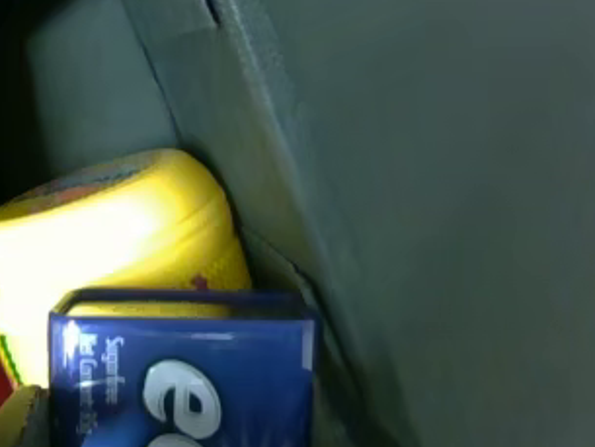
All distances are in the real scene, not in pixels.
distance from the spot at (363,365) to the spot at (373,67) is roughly 0.05 meters
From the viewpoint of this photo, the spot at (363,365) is 0.11 meters away.
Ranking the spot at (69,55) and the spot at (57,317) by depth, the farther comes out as the spot at (69,55).
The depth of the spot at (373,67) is 0.11 meters.
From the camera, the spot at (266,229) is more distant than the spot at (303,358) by 0.03 meters.
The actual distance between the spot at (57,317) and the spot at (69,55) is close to 0.09 meters.
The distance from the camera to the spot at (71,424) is 0.08 meters.
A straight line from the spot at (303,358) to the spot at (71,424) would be 0.03 meters long.
